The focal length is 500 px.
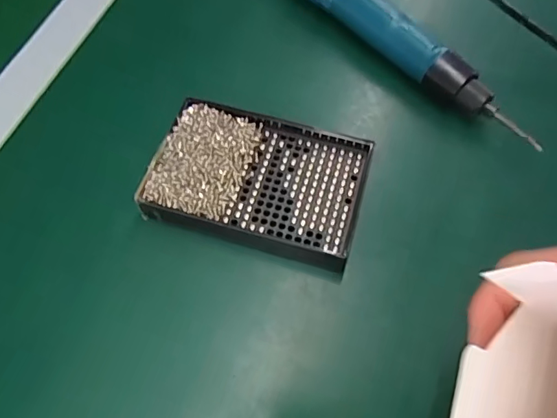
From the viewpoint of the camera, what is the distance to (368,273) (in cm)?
32.0

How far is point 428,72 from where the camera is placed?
1.196 feet

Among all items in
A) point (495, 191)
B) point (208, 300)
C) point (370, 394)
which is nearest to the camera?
point (370, 394)

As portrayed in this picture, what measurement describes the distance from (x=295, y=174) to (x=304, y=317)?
9.6 cm

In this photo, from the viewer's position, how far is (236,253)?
32.7 cm

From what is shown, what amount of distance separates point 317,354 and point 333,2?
0.885ft

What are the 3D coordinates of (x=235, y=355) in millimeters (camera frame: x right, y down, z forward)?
(-26, 87, 296)

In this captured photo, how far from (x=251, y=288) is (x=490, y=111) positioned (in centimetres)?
21.0

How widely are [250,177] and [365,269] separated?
0.318ft

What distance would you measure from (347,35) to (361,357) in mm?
255

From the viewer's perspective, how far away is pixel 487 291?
0.221 metres

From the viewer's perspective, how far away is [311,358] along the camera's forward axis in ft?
0.959

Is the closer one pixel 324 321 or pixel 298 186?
pixel 324 321

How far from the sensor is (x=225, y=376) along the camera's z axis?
29.2 centimetres

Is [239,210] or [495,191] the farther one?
[495,191]

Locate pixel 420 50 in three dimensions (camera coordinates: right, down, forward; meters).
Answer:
(0.104, -0.117, 0.366)

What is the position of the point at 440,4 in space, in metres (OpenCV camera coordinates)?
(0.139, -0.175, 0.428)

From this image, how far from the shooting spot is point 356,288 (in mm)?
314

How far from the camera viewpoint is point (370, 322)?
303mm

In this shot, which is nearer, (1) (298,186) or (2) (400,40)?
(1) (298,186)

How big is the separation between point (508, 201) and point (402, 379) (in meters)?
0.153

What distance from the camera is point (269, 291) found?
1.017 feet

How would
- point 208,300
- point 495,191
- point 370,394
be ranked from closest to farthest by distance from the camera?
point 370,394 < point 208,300 < point 495,191
